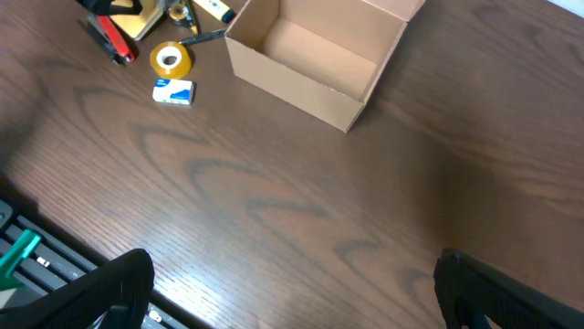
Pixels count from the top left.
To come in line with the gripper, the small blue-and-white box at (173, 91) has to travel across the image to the right.
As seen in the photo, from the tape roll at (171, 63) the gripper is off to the right.
